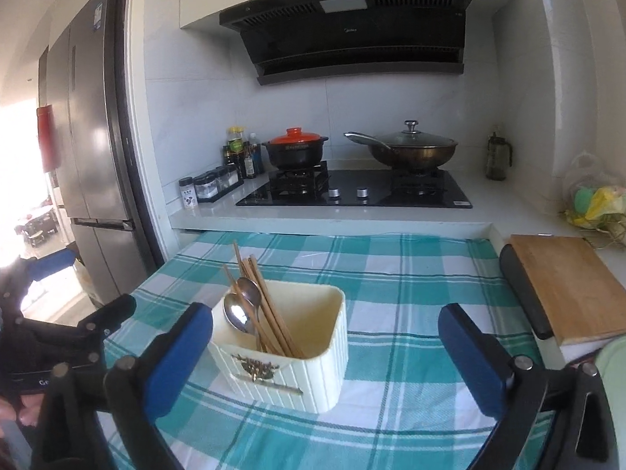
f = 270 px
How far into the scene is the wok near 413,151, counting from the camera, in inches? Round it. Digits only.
30

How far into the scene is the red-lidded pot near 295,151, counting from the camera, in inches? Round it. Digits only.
37

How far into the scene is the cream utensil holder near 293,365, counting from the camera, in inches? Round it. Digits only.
10

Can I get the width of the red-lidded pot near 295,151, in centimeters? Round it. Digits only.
20

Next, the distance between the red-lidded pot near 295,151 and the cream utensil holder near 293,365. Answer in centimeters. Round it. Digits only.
79

